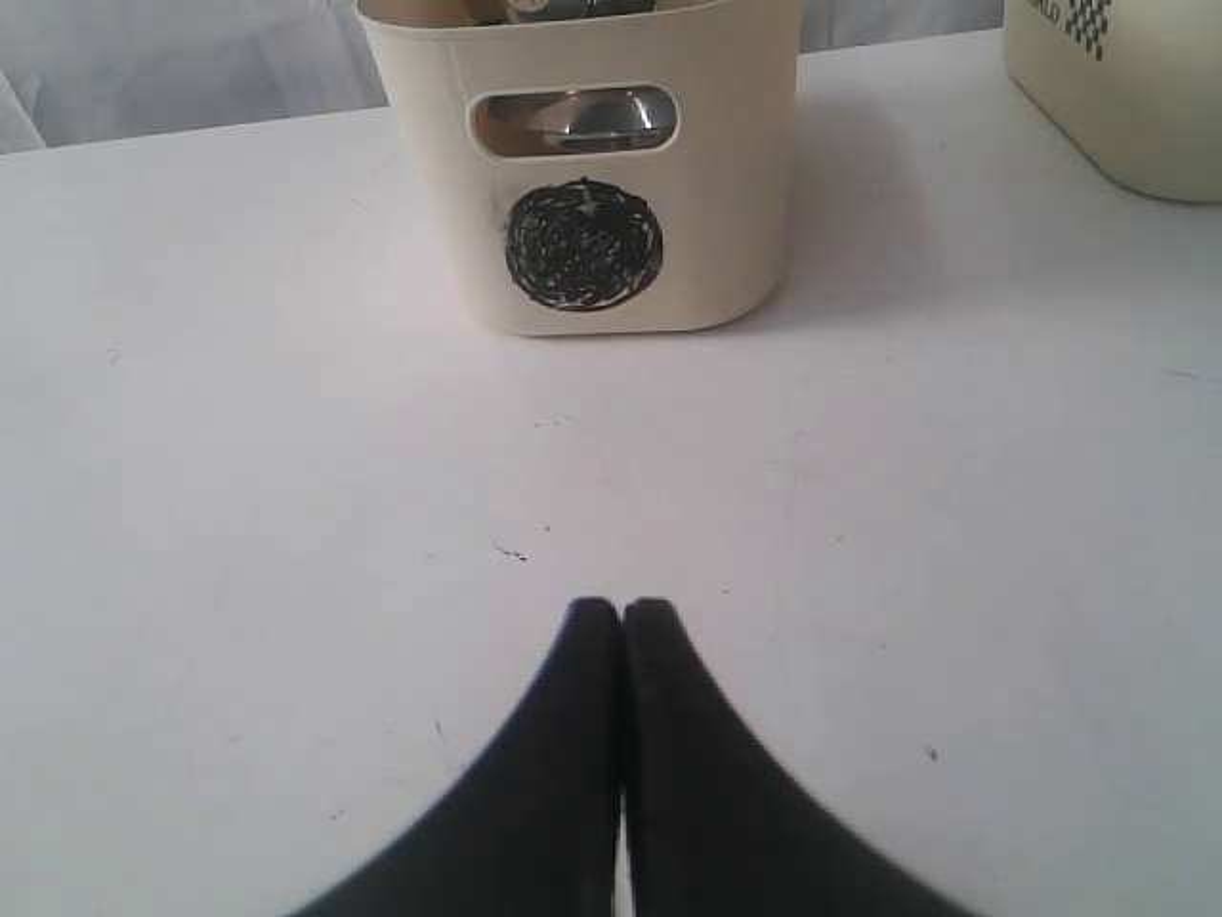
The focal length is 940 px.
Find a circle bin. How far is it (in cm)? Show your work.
Location: (600, 161)
Edges: (417, 167), (787, 167)
Size in pixels = 787 - 417 = 370 px
Actual size: about 15.3 cm
Distance from the camera = focal length * actual size / size in pixels = 940 * 15.3 / 370 = 38.9 cm
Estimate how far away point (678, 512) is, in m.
0.338
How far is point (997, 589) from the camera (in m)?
0.297
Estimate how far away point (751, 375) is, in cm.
39.7
